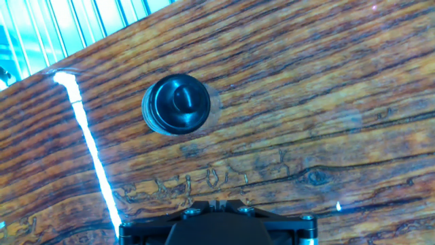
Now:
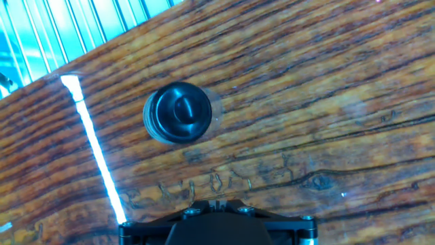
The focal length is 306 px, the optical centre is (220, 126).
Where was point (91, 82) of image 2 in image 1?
[90, 76]
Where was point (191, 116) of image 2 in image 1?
[190, 106]
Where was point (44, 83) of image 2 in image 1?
[42, 77]
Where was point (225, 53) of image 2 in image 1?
[225, 49]
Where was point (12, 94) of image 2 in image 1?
[10, 87]
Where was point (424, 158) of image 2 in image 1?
[419, 155]
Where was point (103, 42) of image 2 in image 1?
[103, 37]
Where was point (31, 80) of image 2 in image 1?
[29, 74]
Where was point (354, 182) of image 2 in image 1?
[350, 178]
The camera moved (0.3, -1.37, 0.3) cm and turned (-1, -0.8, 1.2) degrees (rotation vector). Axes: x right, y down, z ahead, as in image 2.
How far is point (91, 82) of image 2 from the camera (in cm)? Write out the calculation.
Match in image 1: (90, 76)
Lens distortion: small
With the camera's turn undone = (90, 76) rotated by (1, 0.8, -1.2) degrees = (94, 73)
Parallax in y = 73 - 82 = -9 px, too small to triangulate
Depth ≈ 48.1 cm
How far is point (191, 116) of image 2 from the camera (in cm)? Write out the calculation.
Match in image 1: (190, 106)
Lens distortion: small
With the camera's turn undone = (190, 106) rotated by (1, 0.8, -1.2) degrees = (194, 101)
Parallax in y = 101 - 116 = -15 px
Pixels from centre = 101 - 126 = -25 px
Depth = (focal length * move down - pixels from centre * move ahead) / parallax = (306 * (-1.37) - (-25) * 0.3) / (-15) = (-419.22 - (-7.5)) / (-15) = -411.72 / (-15) = 27.4 cm
